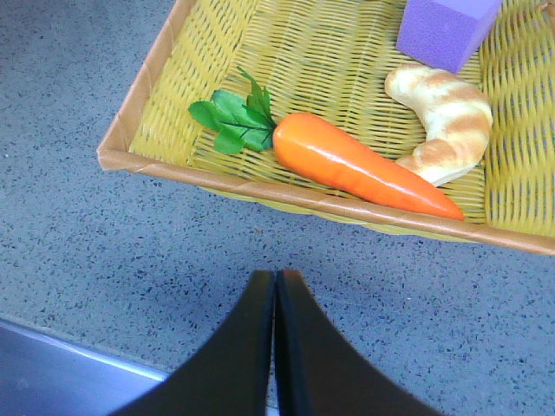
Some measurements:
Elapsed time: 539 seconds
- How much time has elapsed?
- 539 seconds
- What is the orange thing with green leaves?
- a carrot
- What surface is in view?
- a speckled grey countertop
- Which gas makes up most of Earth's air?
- nitrogen
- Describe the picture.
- A woven tray holding a carrot, a croissant and a purple block sits on a speckled grey surface, with dark gripper fingers in front.
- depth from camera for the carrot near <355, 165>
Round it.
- Around 27 centimetres.
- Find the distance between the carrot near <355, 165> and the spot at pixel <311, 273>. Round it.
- roughly 8 centimetres
